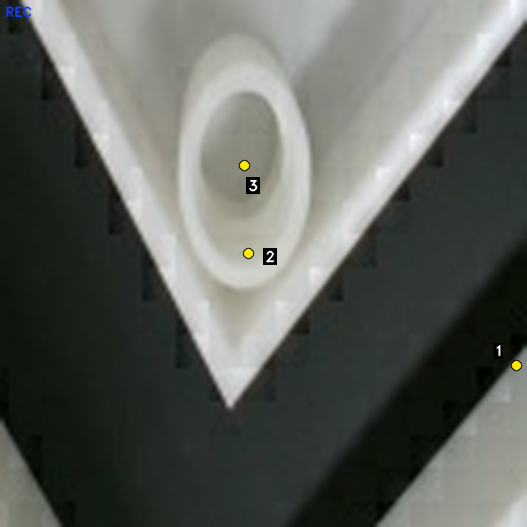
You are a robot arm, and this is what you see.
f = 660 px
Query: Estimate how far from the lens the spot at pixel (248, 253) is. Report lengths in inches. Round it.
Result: 7
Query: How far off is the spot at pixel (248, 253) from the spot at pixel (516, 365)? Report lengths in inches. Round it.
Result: 3
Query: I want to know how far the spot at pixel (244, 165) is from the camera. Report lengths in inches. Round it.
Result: 8
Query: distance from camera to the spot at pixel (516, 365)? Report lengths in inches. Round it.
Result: 8
